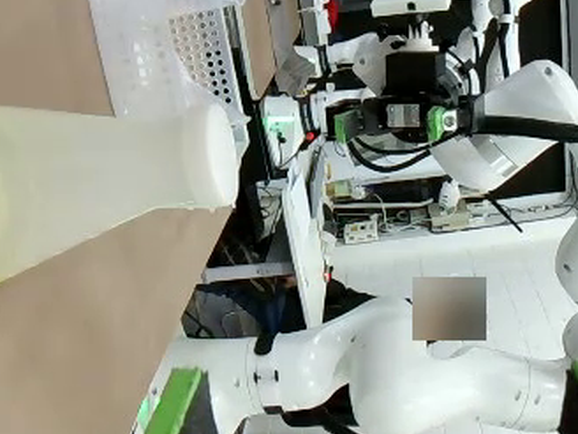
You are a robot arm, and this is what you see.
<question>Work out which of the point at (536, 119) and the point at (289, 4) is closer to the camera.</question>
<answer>point at (536, 119)</answer>
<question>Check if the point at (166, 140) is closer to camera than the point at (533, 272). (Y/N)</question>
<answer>Y.</answer>
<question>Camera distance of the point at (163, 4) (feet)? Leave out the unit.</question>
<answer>1.7</answer>
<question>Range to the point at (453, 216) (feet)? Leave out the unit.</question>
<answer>16.1</answer>
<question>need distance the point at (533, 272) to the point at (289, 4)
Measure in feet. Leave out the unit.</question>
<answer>9.0</answer>
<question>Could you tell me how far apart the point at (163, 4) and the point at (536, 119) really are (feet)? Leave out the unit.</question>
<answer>1.3</answer>
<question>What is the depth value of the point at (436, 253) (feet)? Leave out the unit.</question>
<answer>15.4</answer>
